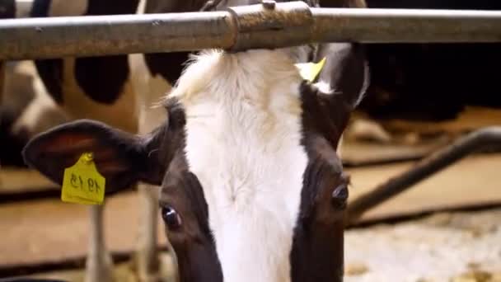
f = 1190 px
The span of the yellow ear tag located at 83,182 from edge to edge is 0.06 meters.
